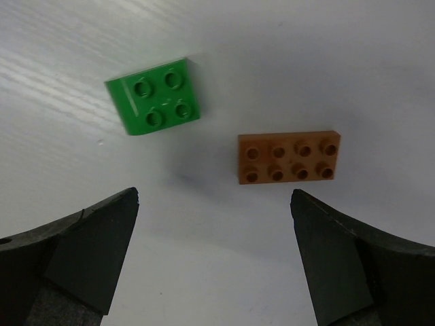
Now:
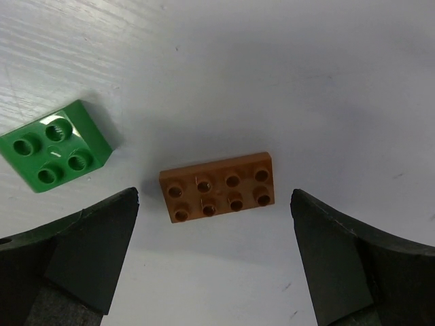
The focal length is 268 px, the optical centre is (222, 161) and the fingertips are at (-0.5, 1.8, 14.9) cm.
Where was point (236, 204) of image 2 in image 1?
[303, 174]
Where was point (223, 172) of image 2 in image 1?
[297, 142]
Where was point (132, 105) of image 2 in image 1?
[230, 72]
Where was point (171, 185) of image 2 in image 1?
[251, 147]
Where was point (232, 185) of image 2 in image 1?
[303, 155]
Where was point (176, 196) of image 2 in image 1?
[252, 158]
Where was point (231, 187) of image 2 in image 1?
[302, 157]
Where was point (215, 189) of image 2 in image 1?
[287, 156]
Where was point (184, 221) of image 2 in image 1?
[253, 184]
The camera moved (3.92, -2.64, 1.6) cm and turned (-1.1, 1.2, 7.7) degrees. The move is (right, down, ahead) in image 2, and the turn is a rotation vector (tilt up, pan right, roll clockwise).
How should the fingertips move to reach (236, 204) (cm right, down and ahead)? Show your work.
Match in image 1: (303, 174)
Lens distortion: small
With the camera's turn undone = (303, 174) rotated by (1.1, -1.2, -7.7) degrees = (298, 158)
Disparity in x = 298 - 236 = 62 px
Pixels from centre = 298 - 222 = 76 px
Depth = (focal length * move right - pixels from centre * move ahead) / disparity = (268 * 3.92 - 76 * 1.6) / 62 = (1050.56 - 121.6) / 62 = 928.96 / 62 = 15.0 cm
Right of the camera = (x - centre x) * depth / focal length = (236 - 222) * 15.0 / 268 = 0.8 cm
Down from the camera = (y - centre y) * depth / focal length = (204 - 161) * 15.0 / 268 = 2.4 cm
Offset = (right, down, depth) - fingertips = (0.8, 2.4, 15.0) - (-0.5, 1.8, 14.9) = (1.3, 0.6, 0.1) cm
Would closing now pinch that exact spot? yes
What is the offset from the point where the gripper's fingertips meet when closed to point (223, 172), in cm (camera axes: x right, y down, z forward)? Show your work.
Match in image 1: (297, 142)
Lens distortion: small
With the camera's turn undone = (297, 142) rotated by (1.1, -1.2, -7.7) degrees = (288, 127)
Disparity in x = 288 - 223 = 65 px
Pixels from centre = 288 - 222 = 66 px
Depth = (focal length * move right - pixels from centre * move ahead) / disparity = (268 * 3.92 - 66 * 1.6) / 65 = (1050.56 - 105.6) / 65 = 944.96 / 65 = 14.5 cm
Right of the camera = (x - centre x) * depth / focal length = (223 - 222) * 14.5 / 268 = 0.1 cm
Down from the camera = (y - centre y) * depth / focal length = (172 - 161) * 14.5 / 268 = 0.6 cm
Offset = (right, down, depth) - fingertips = (0.1, 0.6, 14.5) - (-0.5, 1.8, 14.9) = (0.6, -1.2, -0.4) cm
Would closing now pinch that exact spot? maybe
